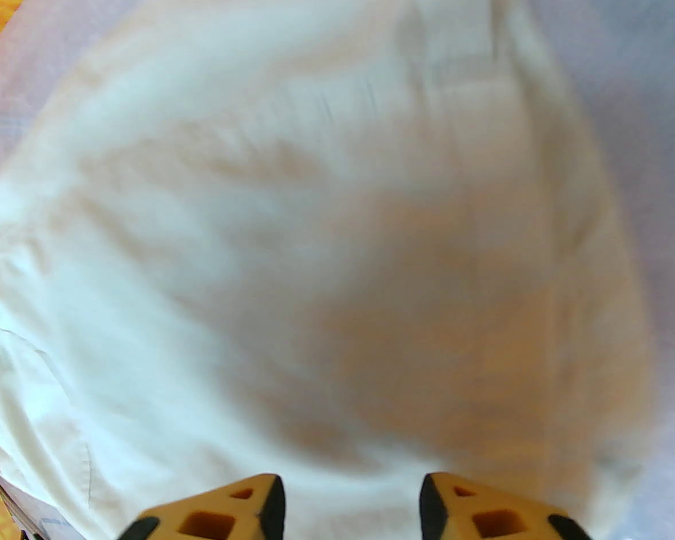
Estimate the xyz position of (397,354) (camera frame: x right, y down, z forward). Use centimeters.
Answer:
(1.6, 2.3, 10.2)

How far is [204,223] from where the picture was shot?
120mm

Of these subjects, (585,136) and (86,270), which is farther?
(86,270)

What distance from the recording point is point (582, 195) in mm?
82

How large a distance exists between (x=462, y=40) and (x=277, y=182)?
0.226 feet

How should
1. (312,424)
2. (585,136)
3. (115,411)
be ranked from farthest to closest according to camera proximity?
(115,411), (312,424), (585,136)

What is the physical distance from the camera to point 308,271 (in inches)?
4.29

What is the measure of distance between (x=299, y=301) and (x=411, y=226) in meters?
0.038

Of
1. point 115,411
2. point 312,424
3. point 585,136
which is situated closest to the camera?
point 585,136

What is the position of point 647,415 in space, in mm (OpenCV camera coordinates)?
(91, 41, 76)

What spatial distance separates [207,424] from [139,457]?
2.10 inches

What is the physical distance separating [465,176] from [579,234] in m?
0.034

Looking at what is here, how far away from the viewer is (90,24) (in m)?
0.147

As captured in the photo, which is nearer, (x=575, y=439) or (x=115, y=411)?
(x=575, y=439)

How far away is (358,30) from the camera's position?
0.099m

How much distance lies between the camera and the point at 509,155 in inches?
3.48

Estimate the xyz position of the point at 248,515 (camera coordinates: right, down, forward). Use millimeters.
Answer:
(-18, 49, 64)

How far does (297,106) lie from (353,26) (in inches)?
1.25

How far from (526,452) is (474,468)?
1.6 centimetres

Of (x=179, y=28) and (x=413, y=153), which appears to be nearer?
(x=413, y=153)

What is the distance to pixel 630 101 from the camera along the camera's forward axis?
74mm

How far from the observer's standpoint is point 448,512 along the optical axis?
0.213 feet

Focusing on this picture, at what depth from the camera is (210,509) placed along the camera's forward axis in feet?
0.215
